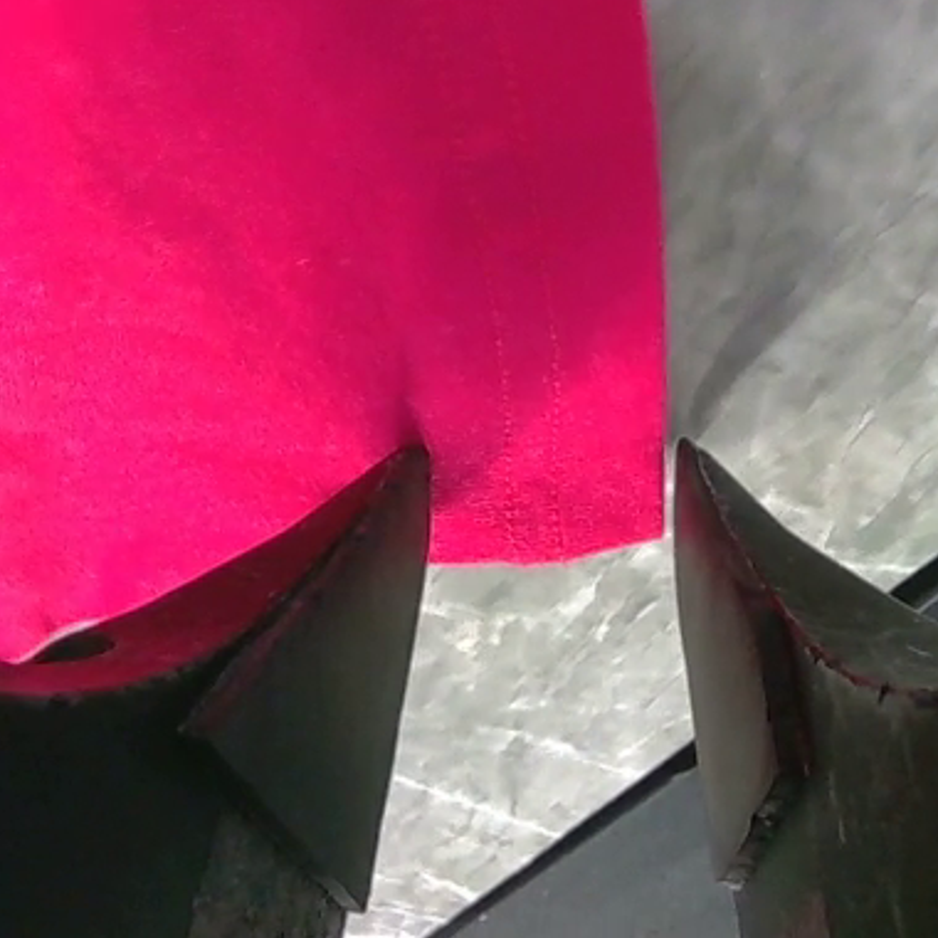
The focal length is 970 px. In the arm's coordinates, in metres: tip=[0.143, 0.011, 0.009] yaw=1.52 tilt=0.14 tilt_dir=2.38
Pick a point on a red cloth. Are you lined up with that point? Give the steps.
Red cloth: at (213, 134)
Where the gripper would land: (547, 470)
Offset right in the image: about -0.036 m
Offset up in the image: about 0.059 m
Image right, in the arm's axes = (cos(yaw), sin(yaw)) = (cos(1.52), sin(1.52)) = (0.051, 0.999)
Image up, in the arm's axes = (-sin(yaw), cos(yaw)) = (-0.999, 0.051)
Move = offset right * image right + offset up * image up = -0.036 * (0.051, 0.999) + 0.059 * (-0.999, 0.051) = (-0.061, -0.033) m
Goal = tip + move = (0.143, 0.011) + (-0.061, -0.033) = (0.082, -0.022) m
Distance to move = sqrt((-0.061)^2 + (-0.033)^2) = 0.069 m
Lined up (within 0.02 m)? 0.069 >= 0.02, so no
